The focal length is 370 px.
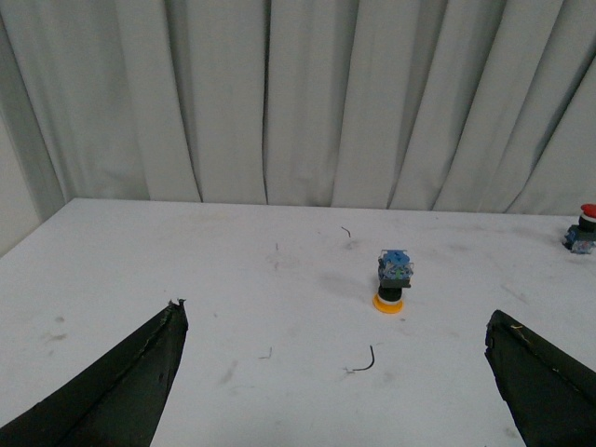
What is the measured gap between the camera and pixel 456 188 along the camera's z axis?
2.198ft

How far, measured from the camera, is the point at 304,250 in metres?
0.581

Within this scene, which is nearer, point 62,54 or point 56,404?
point 56,404

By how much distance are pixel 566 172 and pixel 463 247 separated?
9.56 inches

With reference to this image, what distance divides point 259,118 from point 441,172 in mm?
332

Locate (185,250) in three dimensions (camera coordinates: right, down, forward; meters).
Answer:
(-0.173, 0.033, 0.569)

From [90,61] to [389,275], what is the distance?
1.748 feet

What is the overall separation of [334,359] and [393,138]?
1.219 feet

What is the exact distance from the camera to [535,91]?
22.12 inches

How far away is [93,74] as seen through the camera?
1.850 ft

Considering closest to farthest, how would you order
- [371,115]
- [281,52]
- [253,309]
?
[253,309] → [281,52] → [371,115]

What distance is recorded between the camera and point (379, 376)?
0.387m

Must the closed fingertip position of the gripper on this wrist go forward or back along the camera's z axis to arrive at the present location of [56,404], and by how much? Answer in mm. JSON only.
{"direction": "back", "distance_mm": 38}

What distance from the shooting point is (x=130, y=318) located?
0.445m

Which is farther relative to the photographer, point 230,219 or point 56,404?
point 230,219

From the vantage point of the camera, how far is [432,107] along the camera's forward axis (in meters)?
0.576

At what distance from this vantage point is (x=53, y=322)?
1.427 feet

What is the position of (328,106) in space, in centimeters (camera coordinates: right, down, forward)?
(4.6, -19.2, 58.4)

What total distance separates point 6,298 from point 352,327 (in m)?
0.439

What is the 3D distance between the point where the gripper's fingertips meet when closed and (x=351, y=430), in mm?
289

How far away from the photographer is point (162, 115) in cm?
58.4

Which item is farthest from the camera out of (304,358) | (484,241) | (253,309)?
(484,241)

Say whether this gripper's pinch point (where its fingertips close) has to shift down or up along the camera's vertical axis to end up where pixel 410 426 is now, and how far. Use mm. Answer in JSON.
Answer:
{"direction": "down", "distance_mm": 163}

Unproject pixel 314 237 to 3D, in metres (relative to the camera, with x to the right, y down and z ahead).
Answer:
(0.026, 0.014, 0.616)

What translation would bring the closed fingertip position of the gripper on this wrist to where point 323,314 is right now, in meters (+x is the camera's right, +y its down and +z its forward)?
(0.022, 0.086, 0.363)

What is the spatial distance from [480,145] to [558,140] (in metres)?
0.128

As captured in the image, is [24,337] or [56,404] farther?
[24,337]
